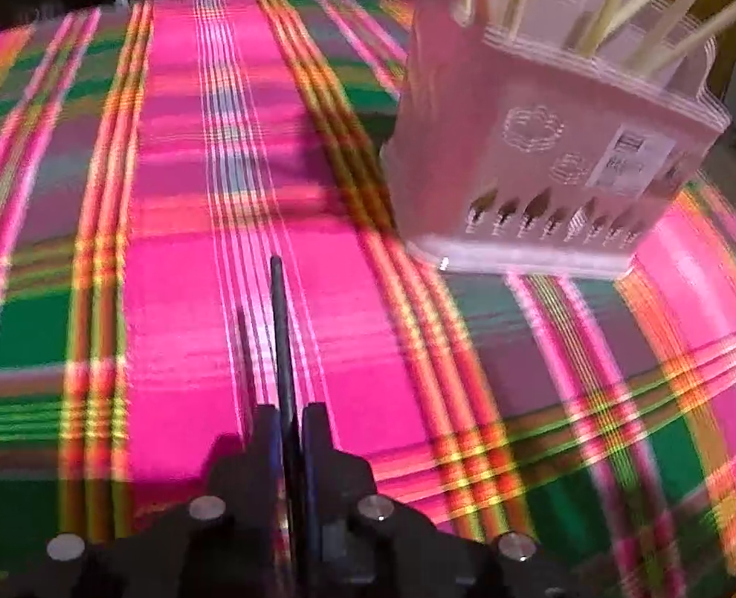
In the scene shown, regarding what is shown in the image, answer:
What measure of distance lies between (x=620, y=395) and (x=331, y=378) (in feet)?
0.449

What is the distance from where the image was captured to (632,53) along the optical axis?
0.174m

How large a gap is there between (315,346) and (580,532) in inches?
5.15

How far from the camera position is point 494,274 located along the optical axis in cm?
21.5

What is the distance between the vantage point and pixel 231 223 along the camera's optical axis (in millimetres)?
202

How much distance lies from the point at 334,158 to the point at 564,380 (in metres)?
0.164

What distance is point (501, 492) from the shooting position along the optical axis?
0.154 m

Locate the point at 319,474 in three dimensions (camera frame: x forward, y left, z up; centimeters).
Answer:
(9.0, 0.9, -3.6)

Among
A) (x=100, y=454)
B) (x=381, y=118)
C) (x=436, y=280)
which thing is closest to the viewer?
(x=100, y=454)

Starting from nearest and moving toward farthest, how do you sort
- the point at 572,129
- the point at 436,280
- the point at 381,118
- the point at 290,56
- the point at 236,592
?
1. the point at 236,592
2. the point at 572,129
3. the point at 436,280
4. the point at 381,118
5. the point at 290,56

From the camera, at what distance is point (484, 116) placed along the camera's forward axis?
0.502 feet

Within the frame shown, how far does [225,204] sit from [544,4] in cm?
17.5

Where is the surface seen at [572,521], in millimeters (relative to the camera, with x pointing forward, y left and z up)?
(151, -83, -85)

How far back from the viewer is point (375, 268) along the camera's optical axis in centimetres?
20.2

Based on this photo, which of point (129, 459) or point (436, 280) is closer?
point (129, 459)

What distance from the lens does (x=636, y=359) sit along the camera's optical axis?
8.02 inches

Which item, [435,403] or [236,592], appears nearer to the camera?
[236,592]

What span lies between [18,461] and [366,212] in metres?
0.189

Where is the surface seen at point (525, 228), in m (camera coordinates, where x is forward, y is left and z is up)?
(0.204, -0.075, 0.032)

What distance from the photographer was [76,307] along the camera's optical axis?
15.9cm

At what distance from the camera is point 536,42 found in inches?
6.58

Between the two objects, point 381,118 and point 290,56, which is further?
point 290,56

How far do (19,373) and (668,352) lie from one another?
309 millimetres
